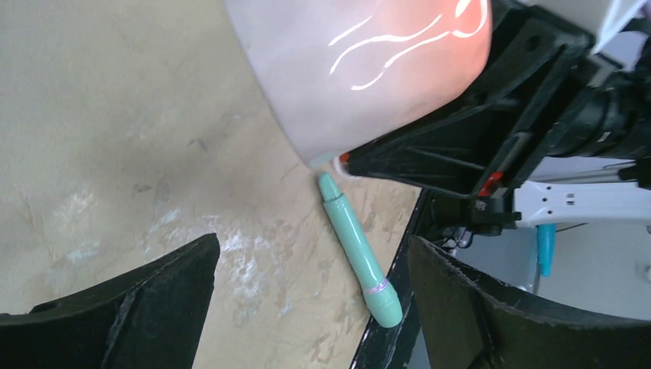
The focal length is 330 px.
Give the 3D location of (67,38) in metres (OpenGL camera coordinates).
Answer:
(-0.219, 0.124, -0.271)

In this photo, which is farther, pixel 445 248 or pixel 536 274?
pixel 536 274

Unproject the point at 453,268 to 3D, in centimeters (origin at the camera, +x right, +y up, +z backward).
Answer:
(3.8, -2.5, -10.0)

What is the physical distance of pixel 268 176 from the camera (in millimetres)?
388

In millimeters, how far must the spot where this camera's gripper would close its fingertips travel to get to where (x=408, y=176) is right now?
85

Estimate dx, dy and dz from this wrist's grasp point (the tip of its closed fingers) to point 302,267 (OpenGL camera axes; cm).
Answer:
(-2.7, -7.5, -26.0)

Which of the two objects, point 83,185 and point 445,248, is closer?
point 83,185

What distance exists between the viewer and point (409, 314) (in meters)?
0.53

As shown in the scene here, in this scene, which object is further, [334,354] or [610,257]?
[610,257]

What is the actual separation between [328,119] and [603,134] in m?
0.17

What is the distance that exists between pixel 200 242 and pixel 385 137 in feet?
0.37

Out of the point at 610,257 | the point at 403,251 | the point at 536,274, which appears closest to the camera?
the point at 403,251

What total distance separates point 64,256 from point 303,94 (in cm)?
25.9

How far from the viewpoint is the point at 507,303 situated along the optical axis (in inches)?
2.96

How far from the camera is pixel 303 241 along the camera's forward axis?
414mm

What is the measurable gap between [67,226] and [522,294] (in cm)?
31.4

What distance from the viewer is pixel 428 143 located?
0.19 metres

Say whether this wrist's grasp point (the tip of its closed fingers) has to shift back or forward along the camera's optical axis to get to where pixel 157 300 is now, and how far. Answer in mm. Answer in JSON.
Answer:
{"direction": "back", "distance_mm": 55}

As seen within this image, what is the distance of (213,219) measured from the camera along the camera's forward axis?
13.37 inches

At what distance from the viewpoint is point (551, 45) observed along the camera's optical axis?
145mm

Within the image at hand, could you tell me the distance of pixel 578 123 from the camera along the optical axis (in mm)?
182

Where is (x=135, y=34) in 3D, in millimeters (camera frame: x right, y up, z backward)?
(-183, 142, -306)

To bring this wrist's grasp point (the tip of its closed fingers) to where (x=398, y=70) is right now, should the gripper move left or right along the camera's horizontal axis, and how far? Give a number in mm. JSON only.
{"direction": "right", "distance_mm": 32}

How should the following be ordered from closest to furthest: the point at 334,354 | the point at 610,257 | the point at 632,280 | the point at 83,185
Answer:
the point at 83,185
the point at 334,354
the point at 632,280
the point at 610,257

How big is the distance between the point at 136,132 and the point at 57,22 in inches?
4.01

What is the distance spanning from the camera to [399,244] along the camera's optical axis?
543mm

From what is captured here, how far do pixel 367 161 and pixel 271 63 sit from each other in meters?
0.10
